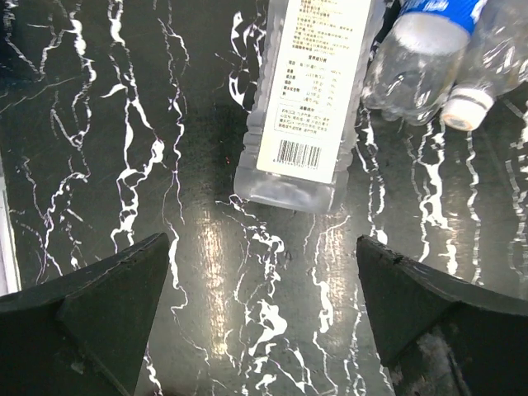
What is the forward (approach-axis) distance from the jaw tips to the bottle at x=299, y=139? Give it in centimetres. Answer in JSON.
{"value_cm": 8.5}
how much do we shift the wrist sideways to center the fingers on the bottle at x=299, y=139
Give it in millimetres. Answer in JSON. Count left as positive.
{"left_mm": -24}
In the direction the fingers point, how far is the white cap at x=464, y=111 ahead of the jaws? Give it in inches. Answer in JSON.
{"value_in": 5.3}
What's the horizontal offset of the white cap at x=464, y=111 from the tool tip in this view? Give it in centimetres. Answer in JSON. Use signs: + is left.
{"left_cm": -15.8}
